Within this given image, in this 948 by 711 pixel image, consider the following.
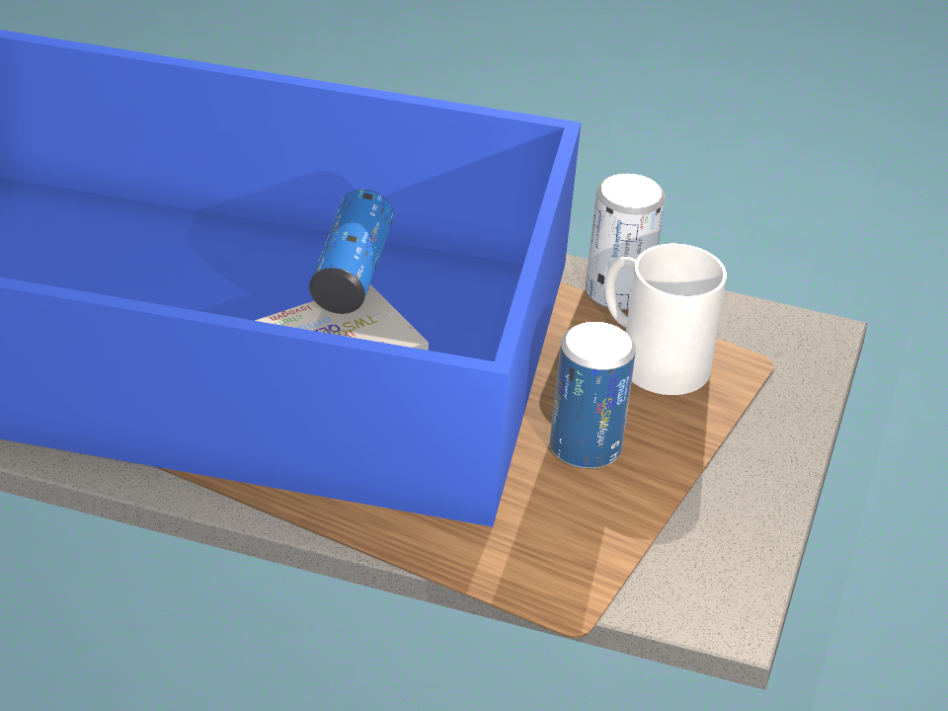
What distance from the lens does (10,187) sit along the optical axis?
7.922 ft

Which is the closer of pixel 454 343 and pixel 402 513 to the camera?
pixel 402 513

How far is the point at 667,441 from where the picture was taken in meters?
2.172

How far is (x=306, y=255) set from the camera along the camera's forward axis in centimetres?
235.7

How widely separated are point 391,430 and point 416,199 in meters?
0.391

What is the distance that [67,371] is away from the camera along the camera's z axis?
2.050 metres

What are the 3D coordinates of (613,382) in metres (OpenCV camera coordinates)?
(0.122, 0.024, 2.072)

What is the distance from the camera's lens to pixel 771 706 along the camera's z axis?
2796 mm

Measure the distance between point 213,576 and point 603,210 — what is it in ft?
2.884

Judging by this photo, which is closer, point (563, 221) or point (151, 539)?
point (563, 221)

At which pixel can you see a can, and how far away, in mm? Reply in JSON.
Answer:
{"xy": [352, 252], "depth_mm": 2202}

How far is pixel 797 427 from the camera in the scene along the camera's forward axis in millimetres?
2206

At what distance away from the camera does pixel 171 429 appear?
6.782ft

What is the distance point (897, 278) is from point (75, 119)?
1526mm

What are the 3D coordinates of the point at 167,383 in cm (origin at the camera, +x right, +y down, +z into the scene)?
(-26.3, 2.4, 203.6)

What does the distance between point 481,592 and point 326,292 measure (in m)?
0.354

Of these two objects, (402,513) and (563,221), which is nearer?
(402,513)

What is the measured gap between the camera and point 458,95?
12.503 feet
